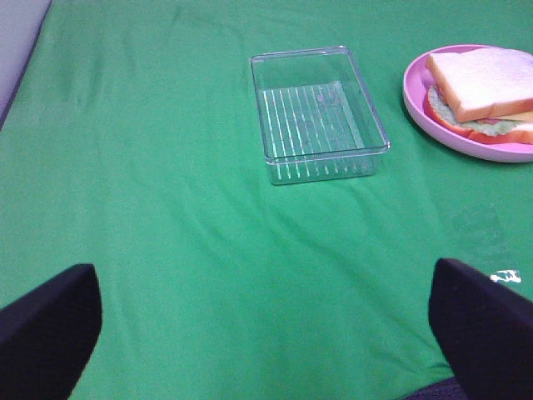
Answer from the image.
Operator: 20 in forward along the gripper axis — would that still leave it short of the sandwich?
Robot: nope
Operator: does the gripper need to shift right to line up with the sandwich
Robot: yep
